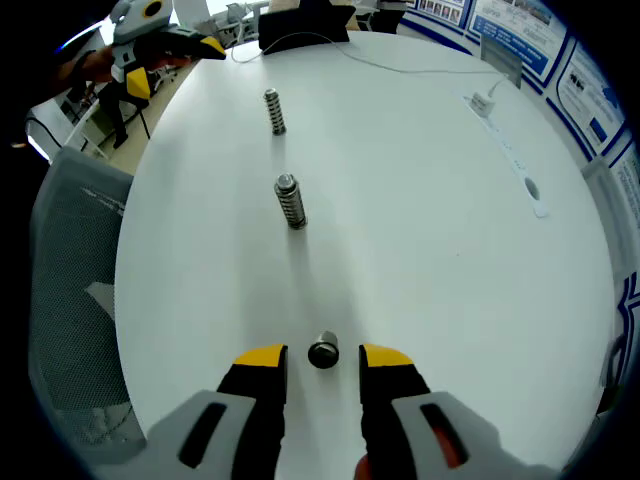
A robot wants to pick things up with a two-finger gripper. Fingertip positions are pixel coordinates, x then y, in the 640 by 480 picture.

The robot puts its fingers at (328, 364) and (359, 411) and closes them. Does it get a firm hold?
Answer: No

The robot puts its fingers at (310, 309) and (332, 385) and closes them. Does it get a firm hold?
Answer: Yes

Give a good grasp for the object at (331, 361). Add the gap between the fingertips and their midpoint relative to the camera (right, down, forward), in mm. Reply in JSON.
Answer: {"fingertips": [[293, 343], [353, 351]], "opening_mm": 37, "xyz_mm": [0, 61, 119]}

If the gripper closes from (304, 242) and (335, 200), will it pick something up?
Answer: No

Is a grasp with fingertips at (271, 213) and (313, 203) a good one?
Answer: Yes

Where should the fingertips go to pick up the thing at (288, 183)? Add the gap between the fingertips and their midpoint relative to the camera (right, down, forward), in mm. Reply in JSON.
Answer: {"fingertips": [[268, 213], [315, 199]], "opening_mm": 36, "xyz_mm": [-23, -30, 150]}

